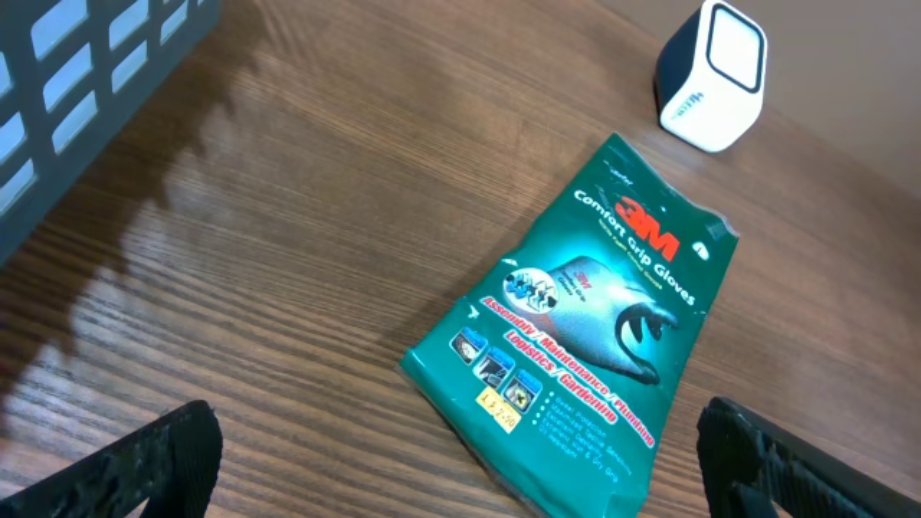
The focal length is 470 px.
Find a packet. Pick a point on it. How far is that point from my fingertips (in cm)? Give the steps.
Where the fingertips would meet: pixel (457, 425), depth: about 9.5 cm
Packet: pixel (544, 366), depth: about 23.5 cm
Ahead = object depth - fingertip depth = 23.5 - 9.5 = 14.0 cm
Right of the fingertips: about 4.3 cm
Down from the fingertips: about 2.0 cm
Straight-line distance = sqrt(ahead^2 + right^2 + down^2) = sqrt(14.0^2 + 4.3^2 + 2.0^2) = 14.8 cm
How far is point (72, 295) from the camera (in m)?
0.191
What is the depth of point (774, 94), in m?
0.631
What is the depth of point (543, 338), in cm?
24.3
